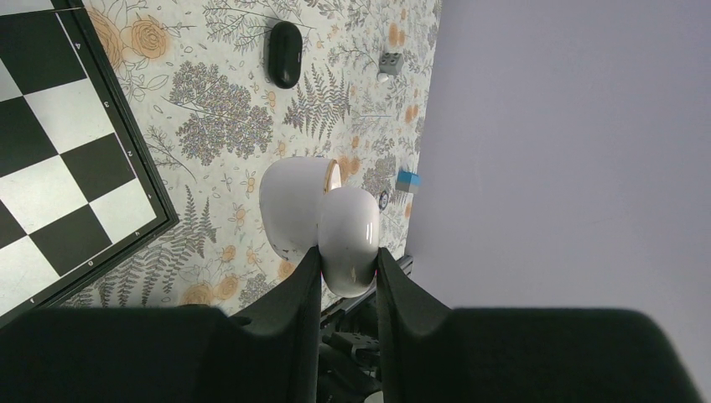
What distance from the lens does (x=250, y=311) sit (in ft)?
0.269

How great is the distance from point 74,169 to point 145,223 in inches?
2.51

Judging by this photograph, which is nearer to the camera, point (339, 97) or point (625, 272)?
point (339, 97)

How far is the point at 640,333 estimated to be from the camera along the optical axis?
0.033 meters

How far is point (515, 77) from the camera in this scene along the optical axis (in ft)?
2.666

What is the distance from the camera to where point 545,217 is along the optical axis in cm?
83.1

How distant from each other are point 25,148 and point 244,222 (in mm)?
213

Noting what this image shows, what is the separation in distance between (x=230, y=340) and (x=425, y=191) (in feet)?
3.078

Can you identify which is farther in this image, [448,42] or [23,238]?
[448,42]

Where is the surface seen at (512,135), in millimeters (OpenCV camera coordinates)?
(361, -162, 834)

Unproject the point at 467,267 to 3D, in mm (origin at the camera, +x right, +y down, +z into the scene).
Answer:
(287, 162, 939)

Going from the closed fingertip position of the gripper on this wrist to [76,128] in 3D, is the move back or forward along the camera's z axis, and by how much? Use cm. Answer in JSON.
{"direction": "forward", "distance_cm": 7.0}

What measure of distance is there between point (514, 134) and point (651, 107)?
25.4 centimetres

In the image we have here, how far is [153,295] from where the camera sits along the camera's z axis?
314 mm

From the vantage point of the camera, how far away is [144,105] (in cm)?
27.4

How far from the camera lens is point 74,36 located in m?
0.209

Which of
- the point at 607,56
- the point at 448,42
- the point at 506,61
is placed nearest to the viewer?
the point at 607,56

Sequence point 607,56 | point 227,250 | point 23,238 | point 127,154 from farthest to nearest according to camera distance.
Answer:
point 607,56 > point 227,250 > point 127,154 > point 23,238

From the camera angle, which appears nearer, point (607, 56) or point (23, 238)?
point (23, 238)

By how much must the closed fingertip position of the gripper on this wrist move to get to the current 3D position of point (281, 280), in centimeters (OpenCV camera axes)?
(-9.9, 8.1, 33.2)

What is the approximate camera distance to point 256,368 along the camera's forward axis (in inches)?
2.01

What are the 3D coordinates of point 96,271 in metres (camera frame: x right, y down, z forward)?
(-0.181, 0.046, 0.247)

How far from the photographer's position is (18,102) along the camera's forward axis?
194 millimetres

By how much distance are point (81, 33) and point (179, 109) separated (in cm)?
9.2

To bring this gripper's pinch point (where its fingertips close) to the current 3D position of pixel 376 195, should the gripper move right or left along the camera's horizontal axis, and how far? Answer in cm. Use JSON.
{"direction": "right", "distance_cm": 3.9}

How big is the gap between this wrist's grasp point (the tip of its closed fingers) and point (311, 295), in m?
0.052

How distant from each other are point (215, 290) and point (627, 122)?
824mm
